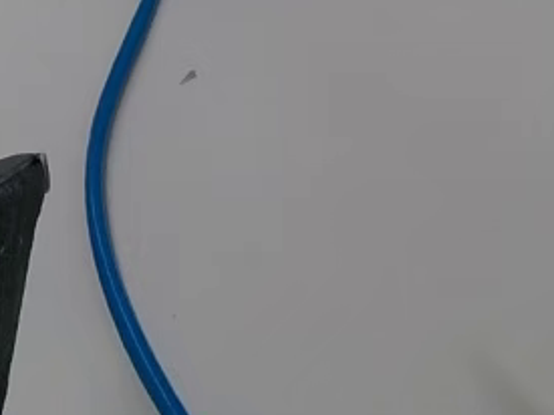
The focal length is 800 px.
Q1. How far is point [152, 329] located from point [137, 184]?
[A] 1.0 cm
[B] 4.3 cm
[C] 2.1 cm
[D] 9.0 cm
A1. B

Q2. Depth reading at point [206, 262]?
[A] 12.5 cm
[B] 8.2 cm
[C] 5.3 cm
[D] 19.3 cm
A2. D

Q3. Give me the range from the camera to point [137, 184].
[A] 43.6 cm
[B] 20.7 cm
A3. B

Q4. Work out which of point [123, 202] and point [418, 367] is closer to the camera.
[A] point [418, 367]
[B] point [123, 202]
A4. A

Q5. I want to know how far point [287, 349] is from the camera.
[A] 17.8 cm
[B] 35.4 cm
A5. A

